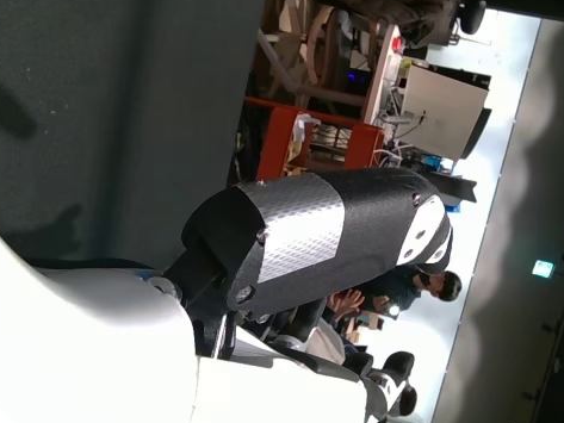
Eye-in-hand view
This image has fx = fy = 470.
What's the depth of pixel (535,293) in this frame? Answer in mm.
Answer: Around 4849 mm.
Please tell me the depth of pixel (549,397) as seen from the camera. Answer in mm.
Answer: It's roughly 4693 mm from the lens.
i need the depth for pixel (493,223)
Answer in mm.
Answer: Estimated at 4919 mm.
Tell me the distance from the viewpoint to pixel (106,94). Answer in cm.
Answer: Close to 28.7 cm.
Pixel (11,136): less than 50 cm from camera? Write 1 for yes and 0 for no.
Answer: 1
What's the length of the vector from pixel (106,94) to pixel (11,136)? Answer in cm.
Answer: Around 7.2 cm.
